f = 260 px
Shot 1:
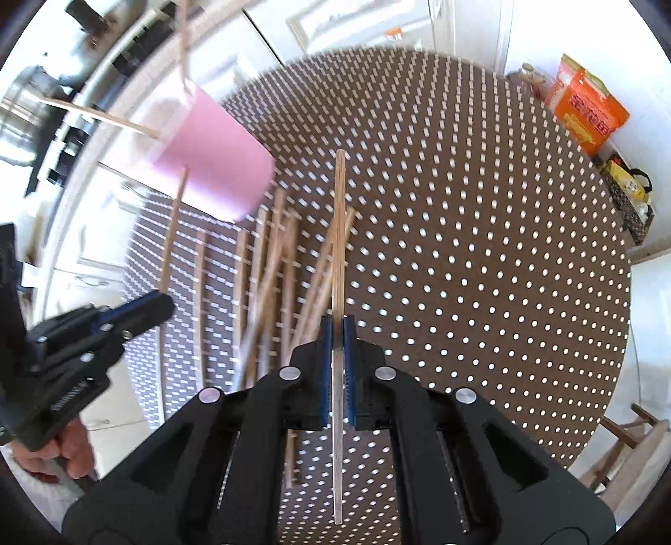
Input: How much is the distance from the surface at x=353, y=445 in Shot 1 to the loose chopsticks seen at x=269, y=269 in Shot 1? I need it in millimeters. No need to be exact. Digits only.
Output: 140
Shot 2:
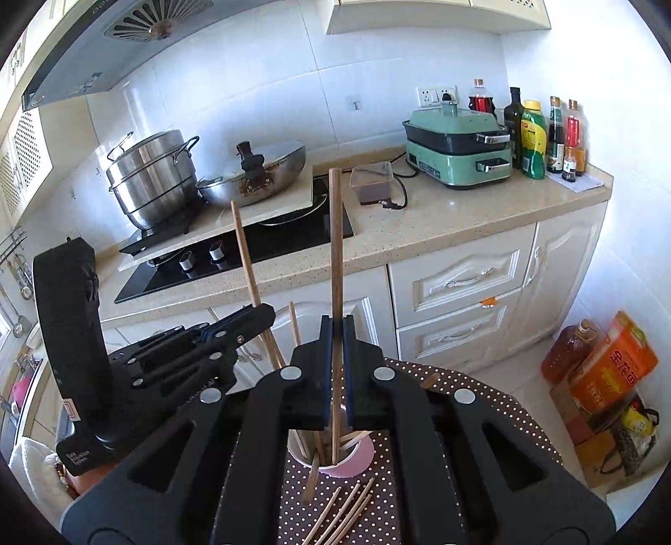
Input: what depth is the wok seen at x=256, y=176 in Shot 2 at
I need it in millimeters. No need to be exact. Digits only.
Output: 514
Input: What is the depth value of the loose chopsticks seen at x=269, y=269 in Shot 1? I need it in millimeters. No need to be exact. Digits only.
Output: 182
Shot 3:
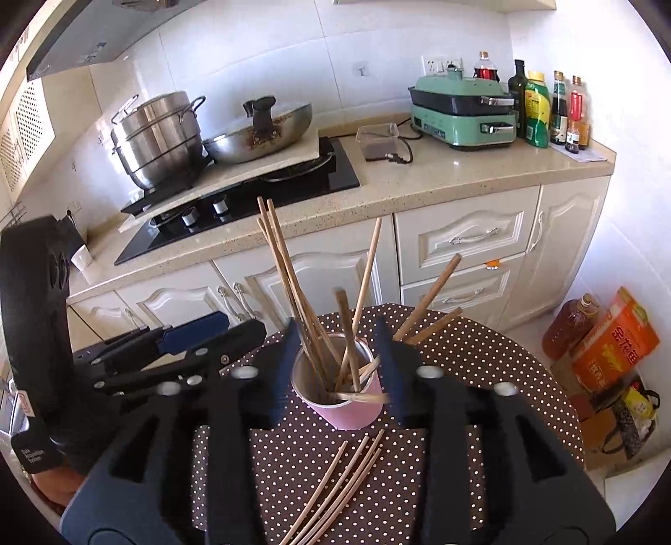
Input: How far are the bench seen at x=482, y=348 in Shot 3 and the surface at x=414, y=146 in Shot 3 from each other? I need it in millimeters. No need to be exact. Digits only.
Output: 562
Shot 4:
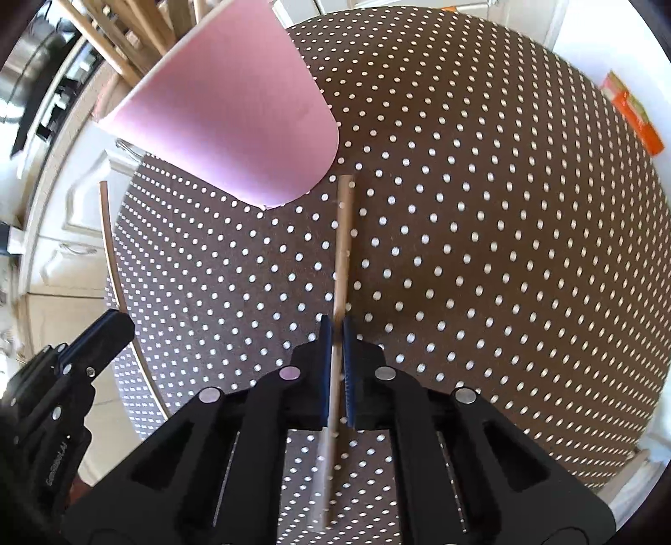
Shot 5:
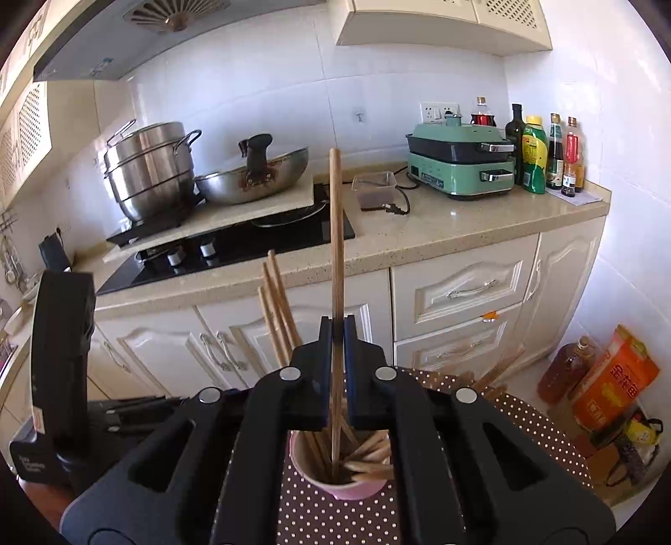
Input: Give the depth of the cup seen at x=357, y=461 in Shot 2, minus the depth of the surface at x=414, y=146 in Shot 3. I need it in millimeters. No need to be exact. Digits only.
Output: -441
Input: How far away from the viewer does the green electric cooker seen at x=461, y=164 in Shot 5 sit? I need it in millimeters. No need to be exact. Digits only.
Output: 548
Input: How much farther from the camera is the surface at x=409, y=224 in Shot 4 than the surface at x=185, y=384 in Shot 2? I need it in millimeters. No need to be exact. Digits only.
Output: 36
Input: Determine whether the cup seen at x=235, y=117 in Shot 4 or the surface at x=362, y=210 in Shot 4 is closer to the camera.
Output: cup seen at x=235, y=117 in Shot 4
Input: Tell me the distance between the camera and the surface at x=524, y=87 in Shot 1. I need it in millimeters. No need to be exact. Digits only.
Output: 148
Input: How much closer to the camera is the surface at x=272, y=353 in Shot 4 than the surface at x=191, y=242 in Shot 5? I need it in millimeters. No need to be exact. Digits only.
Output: 456
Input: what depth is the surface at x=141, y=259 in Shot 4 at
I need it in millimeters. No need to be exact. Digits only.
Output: 185
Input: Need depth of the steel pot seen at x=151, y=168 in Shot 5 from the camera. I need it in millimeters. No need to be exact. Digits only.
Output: 516
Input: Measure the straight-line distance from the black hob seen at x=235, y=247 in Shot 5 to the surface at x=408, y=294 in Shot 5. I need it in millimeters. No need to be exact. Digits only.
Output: 399
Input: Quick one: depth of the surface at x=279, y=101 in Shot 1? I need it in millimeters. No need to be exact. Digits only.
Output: 217
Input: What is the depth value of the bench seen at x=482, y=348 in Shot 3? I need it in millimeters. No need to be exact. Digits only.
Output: 299
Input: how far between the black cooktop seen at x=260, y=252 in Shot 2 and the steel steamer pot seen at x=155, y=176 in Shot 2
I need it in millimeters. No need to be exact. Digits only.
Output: 378
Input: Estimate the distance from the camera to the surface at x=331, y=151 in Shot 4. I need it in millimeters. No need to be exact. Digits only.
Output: 139
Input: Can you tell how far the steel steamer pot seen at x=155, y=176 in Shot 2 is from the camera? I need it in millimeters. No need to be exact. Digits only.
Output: 548
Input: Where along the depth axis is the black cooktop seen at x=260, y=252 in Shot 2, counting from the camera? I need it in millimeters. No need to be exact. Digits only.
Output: 574
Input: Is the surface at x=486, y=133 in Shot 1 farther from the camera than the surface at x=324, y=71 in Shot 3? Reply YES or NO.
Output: NO.
